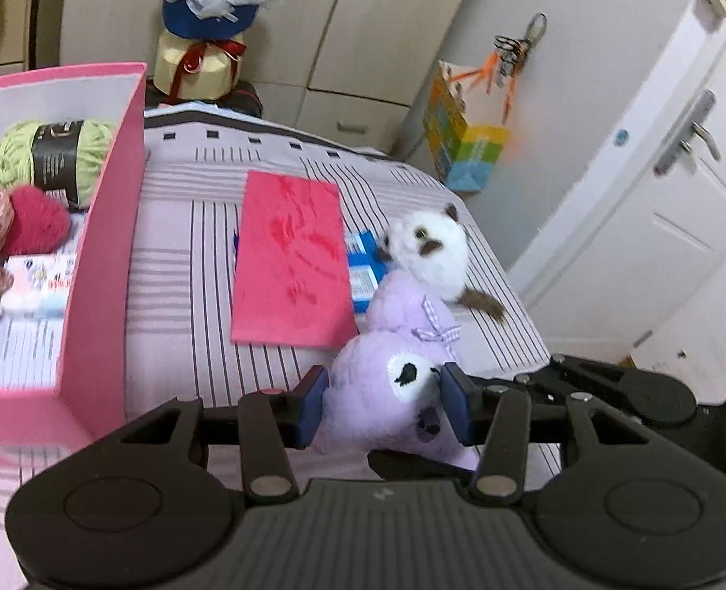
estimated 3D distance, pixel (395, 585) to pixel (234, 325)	9.1 inches
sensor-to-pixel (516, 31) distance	27.6 inches
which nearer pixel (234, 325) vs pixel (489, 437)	Pixel (489, 437)
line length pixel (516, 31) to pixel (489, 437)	37.9 inches
